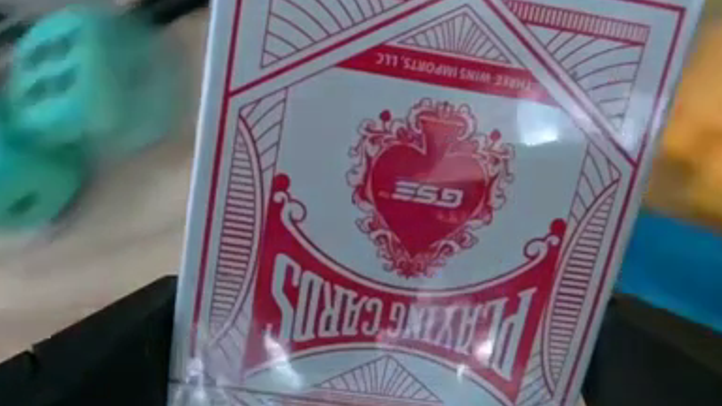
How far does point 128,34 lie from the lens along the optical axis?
0.413 meters

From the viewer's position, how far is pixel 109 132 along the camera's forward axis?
0.378m

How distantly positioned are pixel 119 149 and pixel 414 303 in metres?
0.426

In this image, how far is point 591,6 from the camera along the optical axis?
0.088m

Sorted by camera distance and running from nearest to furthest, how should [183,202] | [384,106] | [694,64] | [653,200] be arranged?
[384,106] < [694,64] < [653,200] < [183,202]

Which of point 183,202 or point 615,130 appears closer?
point 615,130

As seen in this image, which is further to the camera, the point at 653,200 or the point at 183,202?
the point at 183,202

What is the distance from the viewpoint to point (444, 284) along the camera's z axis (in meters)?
0.095

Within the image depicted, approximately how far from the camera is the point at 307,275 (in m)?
0.093

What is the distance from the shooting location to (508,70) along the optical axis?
0.297 feet

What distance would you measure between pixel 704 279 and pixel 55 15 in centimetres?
41.0

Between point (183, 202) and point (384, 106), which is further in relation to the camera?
point (183, 202)

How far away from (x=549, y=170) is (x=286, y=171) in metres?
0.039

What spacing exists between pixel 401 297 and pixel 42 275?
47.9 centimetres

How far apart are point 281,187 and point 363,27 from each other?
1.02 inches

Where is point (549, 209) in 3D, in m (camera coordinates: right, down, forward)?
(0.028, 0.001, 0.094)

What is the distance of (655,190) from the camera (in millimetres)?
312

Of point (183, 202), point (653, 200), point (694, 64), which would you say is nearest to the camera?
point (694, 64)

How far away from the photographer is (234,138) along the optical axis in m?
0.088

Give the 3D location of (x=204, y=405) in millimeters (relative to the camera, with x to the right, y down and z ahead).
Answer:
(-25, 32, 96)

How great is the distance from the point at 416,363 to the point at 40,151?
41.4 cm

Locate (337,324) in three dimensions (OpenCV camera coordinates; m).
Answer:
(-0.004, 0.019, 0.095)

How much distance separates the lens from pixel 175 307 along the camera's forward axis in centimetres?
9.0
